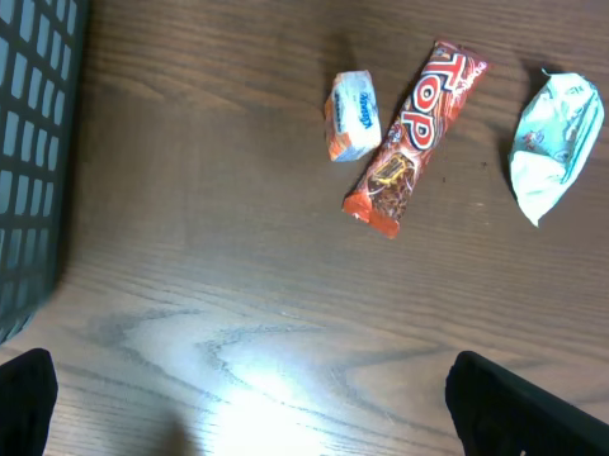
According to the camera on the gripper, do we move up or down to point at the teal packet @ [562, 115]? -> Up
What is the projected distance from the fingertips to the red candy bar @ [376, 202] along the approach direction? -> Around 24 centimetres
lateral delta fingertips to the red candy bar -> Right by 11 centimetres
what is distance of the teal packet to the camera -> Around 32 centimetres
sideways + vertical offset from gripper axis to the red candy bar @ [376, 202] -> Right by 11 centimetres / down by 6 centimetres
